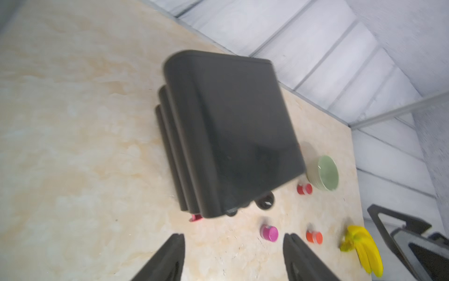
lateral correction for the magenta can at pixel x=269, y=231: Right.
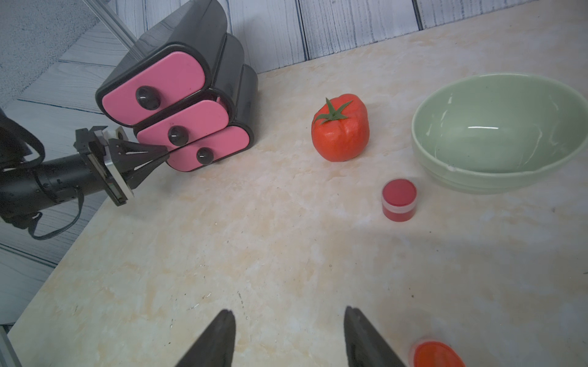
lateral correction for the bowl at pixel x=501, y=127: Right.
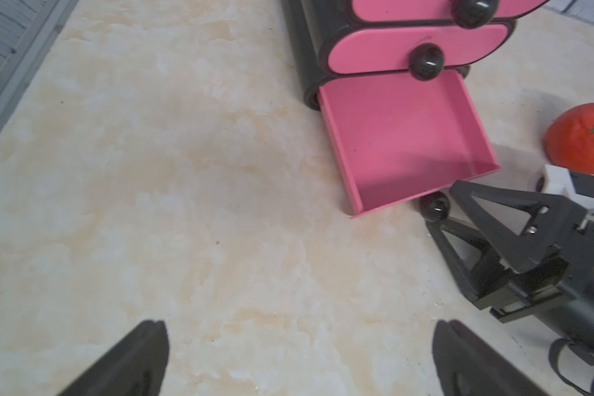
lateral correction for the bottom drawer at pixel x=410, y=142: Right.
